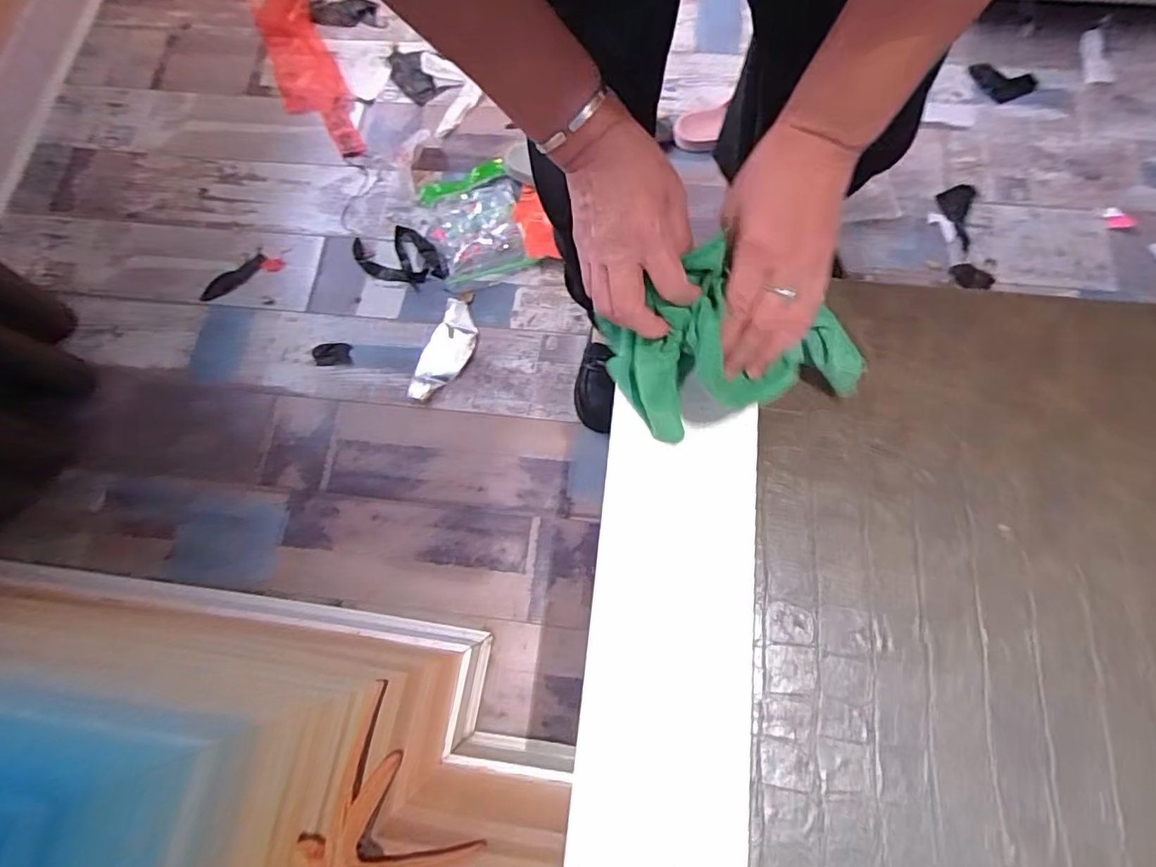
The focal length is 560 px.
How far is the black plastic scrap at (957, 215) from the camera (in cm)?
103.7
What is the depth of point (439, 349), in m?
0.997
